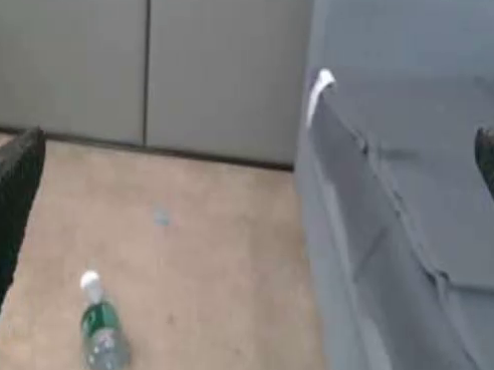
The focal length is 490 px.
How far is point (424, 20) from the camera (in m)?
0.996
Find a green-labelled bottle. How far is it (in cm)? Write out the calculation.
Pixel: (102, 329)
Endpoints: (81, 330), (120, 320)
Span in pixels = sqrt((120 - 81)^2 + (330 - 320)^2) = 40 px
True span: about 6.2 cm
Distance = focal length * true span / span in pixels = 490 * 6.2 / 40 = 76.0 cm
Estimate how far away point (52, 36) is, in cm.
125.7
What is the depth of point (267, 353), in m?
0.807
